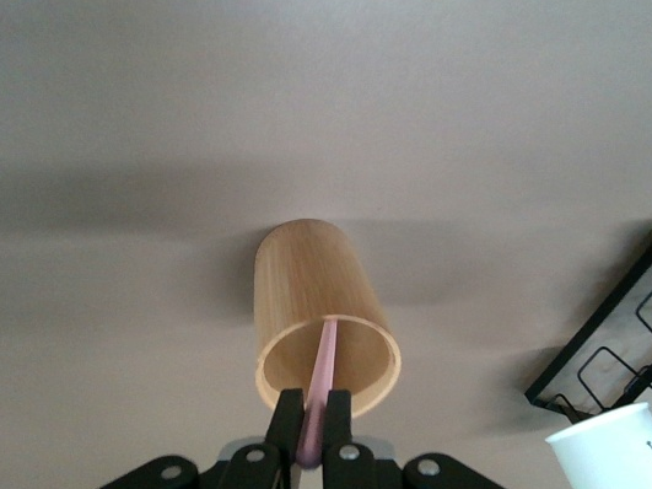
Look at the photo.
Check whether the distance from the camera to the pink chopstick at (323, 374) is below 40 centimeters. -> Yes.
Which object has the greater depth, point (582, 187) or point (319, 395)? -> Point (582, 187).
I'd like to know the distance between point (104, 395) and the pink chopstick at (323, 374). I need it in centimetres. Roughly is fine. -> 31 centimeters.
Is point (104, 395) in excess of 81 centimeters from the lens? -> No.
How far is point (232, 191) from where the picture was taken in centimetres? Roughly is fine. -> 34 centimeters.
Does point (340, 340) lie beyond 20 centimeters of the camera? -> Yes.
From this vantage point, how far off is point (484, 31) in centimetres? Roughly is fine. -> 31 centimeters.
